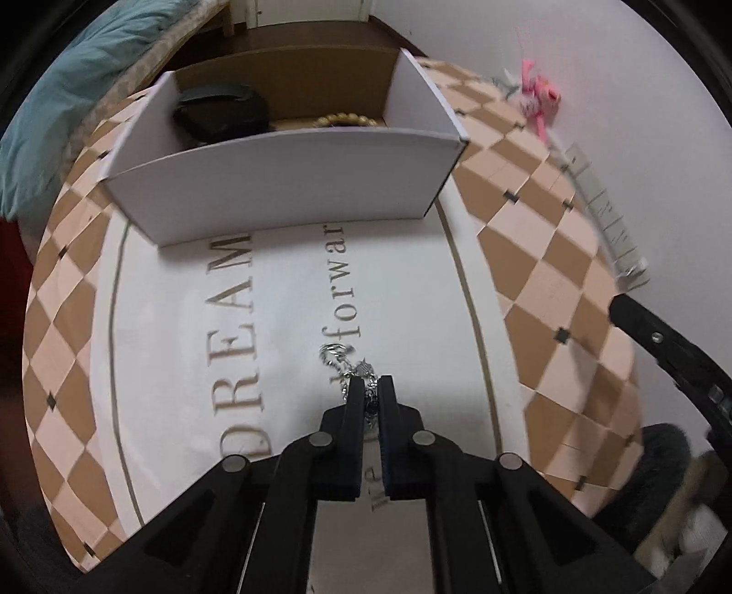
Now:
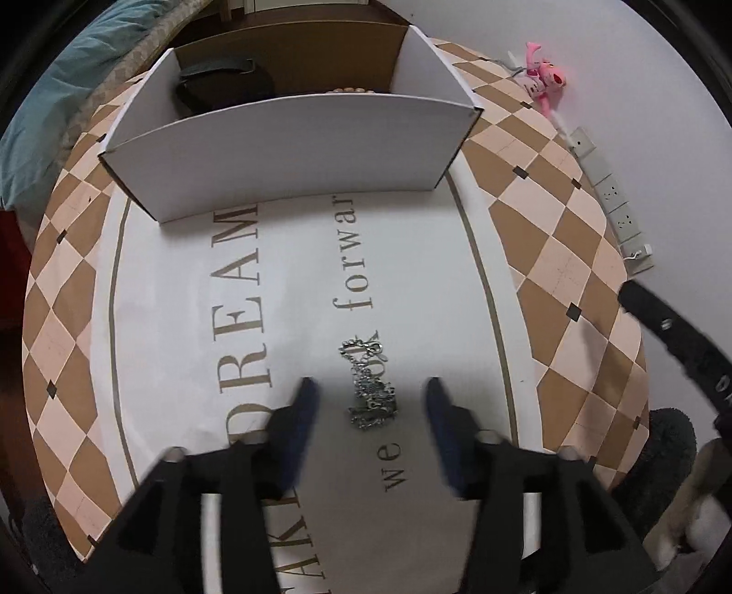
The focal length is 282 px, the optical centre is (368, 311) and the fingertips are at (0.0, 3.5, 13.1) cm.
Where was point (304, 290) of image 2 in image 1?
[295, 319]
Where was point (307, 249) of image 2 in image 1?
[298, 278]
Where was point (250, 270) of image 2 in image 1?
[244, 298]
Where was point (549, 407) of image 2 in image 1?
[536, 429]
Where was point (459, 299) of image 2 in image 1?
[445, 327]
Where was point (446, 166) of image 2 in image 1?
[435, 195]
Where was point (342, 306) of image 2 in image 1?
[331, 335]
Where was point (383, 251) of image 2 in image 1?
[372, 280]
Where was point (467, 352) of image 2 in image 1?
[453, 379]
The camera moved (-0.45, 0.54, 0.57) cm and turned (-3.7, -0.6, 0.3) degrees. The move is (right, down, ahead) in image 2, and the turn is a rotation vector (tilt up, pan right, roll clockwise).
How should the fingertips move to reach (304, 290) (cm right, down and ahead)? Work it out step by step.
Match in image 1: (295, 319)
Lens distortion: small
Corrected for the turn = (295, 319) rotated by (3.7, 0.6, -0.3) degrees = (298, 301)
Shift in y = 301 − 290 = 11 px
Pixels from centre = 301 − 311 = -10 px
Depth = (focal length × move down − pixels from centre × move ahead) / shift = (282 × 0.54 − (-10) × 0.57) / 11 = (152.28 − (-5.7)) / 11 = 157.98 / 11 = 14.4 cm
Right of the camera = (x − centre x) × depth / focal length = (304 − 368) × 14.4 / 282 = -3.3 cm
Down from the camera = (y − centre y) × depth / focal length = (290 − 311) × 14.4 / 282 = -1.1 cm
From the fingertips = (right, down, depth) − fingertips = (-3.3, -1.1, 14.4) − (0.0, 3.5, 13.1) = (-3.3, -4.6, 1.3) cm
Between the fingers? no
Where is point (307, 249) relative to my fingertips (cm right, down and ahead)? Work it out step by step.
Match in image 1: (298, 278)
Lens distortion: too large to triangulate
Depth ≈ 14.5 cm
Right of the camera = (x − centre x) × depth / focal length = (307 − 368) × 14.5 / 282 = -3.1 cm
Down from the camera = (y − centre y) × depth / focal length = (249 − 311) × 14.5 / 282 = -3.2 cm
From the fingertips = (right, down, depth) − fingertips = (-3.1, -3.2, 14.5) − (0.0, 3.5, 13.1) = (-3.1, -6.7, 1.4) cm
Between the fingers? no
